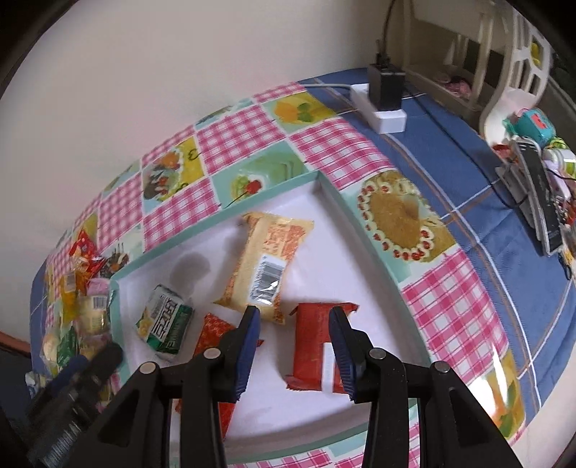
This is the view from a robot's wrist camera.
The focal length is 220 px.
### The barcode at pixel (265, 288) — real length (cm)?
3.1 cm

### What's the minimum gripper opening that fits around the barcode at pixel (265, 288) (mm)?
19 mm

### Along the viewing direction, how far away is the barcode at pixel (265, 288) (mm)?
169 mm

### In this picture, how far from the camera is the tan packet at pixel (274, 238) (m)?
0.178 m

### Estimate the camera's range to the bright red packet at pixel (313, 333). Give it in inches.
6.2 in

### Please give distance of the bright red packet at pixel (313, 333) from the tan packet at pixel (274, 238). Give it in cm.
8.1 cm

